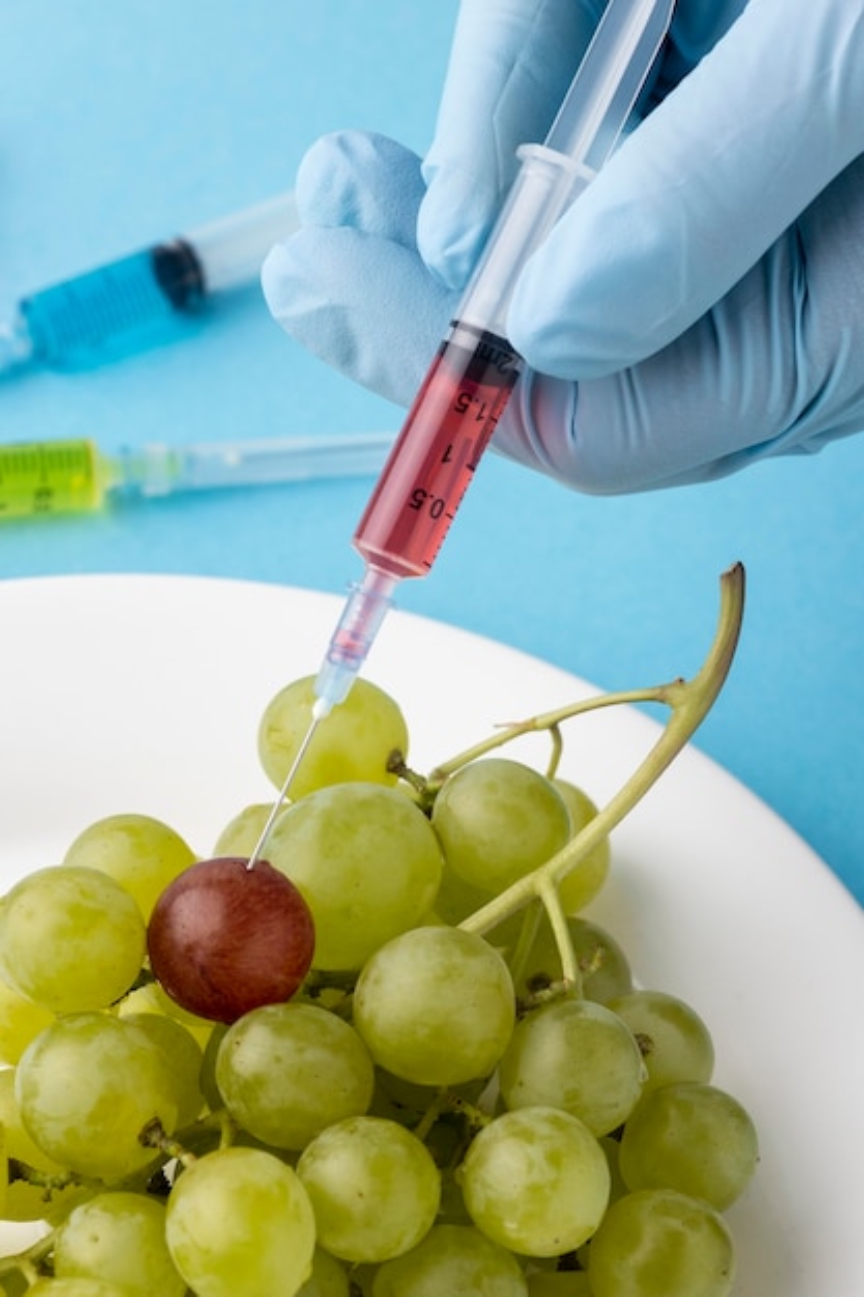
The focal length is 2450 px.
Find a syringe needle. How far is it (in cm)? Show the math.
Position in the image: (284, 790)
Endpoints: (249, 867), (320, 713)
Size in pixels = √((320 - 249)² + (867 - 713)²) = 170 px
Physical size ≈ 2.1 cm
Distance = focal length × physical size / size in pixels = 2450 × 2.1 / 170 = 30.3 cm
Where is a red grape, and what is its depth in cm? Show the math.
Position in the image: (231, 937)
Endpoints: (152, 964), (309, 912)
Size in pixels = √((309 - 152)² + (964 - 912)²) = 165 px
Physical size ≈ 1.9 cm
Distance = focal length × physical size / size in pixels = 2450 × 1.9 / 165 = 28.2 cm
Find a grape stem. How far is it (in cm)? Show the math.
Position in the image: (635, 788)
Endpoints: (490, 929), (742, 568)
Size in pixels = √((742 - 490)² + (929 - 568)²) = 440 px
Physical size ≈ 5.5 cm
Distance = focal length × physical size / size in pixels = 2450 × 5.5 / 440 = 30.6 cm
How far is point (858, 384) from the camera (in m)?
0.342
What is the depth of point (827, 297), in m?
0.334
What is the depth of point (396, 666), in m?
0.387
